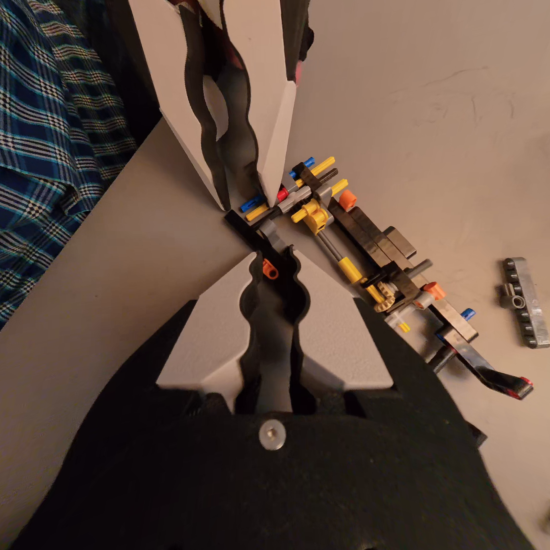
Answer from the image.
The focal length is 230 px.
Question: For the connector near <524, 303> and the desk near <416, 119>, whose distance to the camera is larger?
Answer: The desk lies farther out.

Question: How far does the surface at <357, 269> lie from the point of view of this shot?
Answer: It's 153 mm away.

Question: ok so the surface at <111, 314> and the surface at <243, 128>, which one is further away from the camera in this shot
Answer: The surface at <243, 128> sits farther back.

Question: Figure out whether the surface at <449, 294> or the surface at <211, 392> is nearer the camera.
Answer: The surface at <211, 392> is the nearer one.

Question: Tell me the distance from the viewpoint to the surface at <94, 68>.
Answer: That's 215 mm.

